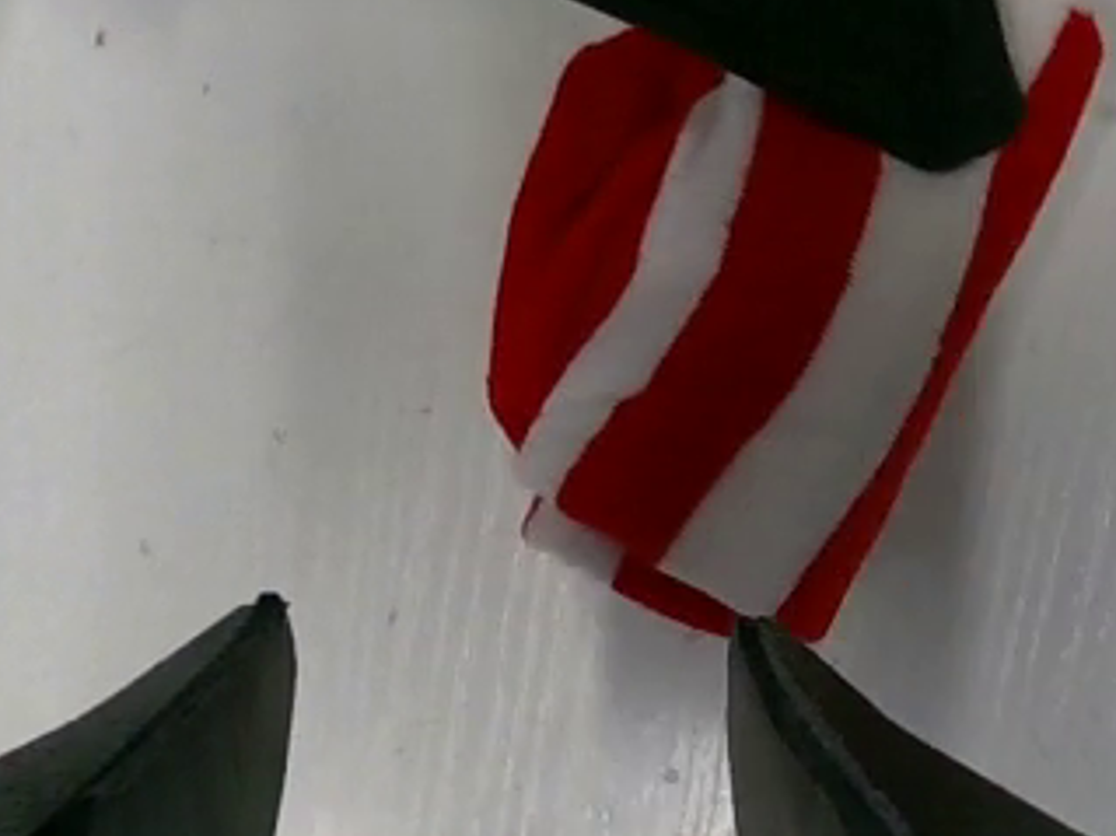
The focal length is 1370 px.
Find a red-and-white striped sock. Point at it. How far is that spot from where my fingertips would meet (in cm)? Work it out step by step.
Where the fingertips would meet: at (507, 641), depth: about 14.9 cm
Red-and-white striped sock: at (743, 302), depth: about 17.0 cm
Ahead = object depth - fingertip depth = 17.0 - 14.9 = 2.1 cm
Right of the fingertips: about 2.8 cm
Down from the fingertips: about -3.9 cm
Total distance = sqrt(ahead^2 + right^2 + down^2) = sqrt(2.1^2 + 2.8^2 + (-3.9)^2) = 5.2 cm
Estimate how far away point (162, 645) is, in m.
0.239
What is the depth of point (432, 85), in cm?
21.5
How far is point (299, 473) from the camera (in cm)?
22.8
